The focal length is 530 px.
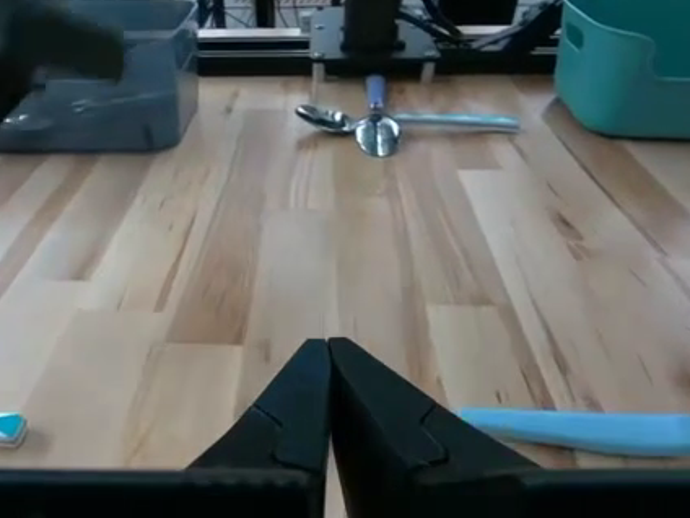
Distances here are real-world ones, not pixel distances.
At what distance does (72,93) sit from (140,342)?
231 mm

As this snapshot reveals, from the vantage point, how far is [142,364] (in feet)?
0.760

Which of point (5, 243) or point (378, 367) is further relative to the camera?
point (5, 243)

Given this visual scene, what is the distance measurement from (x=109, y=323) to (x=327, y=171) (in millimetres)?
193

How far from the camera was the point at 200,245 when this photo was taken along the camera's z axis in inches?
12.04

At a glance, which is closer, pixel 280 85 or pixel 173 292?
pixel 173 292

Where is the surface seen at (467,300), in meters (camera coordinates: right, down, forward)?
(0.062, 0.021, 0.277)

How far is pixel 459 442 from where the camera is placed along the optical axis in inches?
2.57

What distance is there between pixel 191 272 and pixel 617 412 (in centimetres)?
21.2

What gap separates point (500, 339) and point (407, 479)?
20.6cm

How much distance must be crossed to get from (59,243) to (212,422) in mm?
168

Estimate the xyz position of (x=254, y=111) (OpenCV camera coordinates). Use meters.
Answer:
(-0.082, -0.132, 0.469)

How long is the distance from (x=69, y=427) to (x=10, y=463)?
2.4 centimetres

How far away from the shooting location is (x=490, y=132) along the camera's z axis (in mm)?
443

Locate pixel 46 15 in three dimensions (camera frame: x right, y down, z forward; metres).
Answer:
(-0.098, -0.080, 0.164)

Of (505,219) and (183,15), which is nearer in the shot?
(505,219)

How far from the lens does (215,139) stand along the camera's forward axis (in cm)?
42.1

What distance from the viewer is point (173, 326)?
25.1 cm

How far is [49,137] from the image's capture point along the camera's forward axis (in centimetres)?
38.6

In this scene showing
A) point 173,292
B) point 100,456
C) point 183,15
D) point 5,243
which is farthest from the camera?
point 183,15

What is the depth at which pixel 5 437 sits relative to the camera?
19.0cm

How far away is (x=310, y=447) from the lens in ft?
0.203

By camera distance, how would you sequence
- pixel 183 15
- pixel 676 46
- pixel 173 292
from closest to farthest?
pixel 173 292 → pixel 183 15 → pixel 676 46
